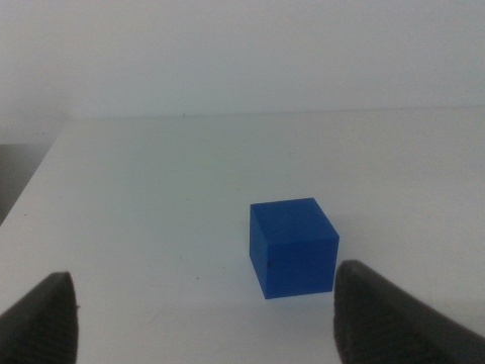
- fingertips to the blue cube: 20 cm
